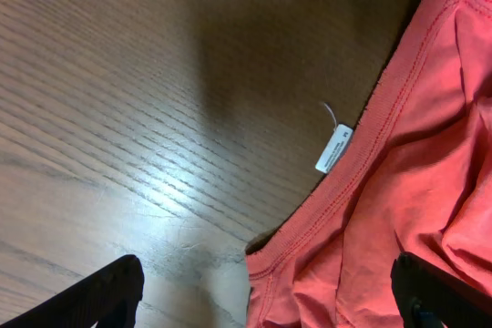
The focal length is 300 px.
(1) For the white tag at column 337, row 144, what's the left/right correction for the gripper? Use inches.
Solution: Looks like 1.7 inches to the right.
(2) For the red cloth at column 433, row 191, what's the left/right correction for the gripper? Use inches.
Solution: Looks like 3.8 inches to the right.
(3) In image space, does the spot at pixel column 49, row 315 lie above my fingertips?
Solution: No.
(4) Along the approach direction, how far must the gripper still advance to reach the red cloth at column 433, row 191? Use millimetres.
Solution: 77 millimetres along the approach axis.
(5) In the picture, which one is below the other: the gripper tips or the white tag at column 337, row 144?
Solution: In the picture, the gripper tips are below the white tag at column 337, row 144.
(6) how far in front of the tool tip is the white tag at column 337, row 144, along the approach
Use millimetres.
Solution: Estimated 102 millimetres.
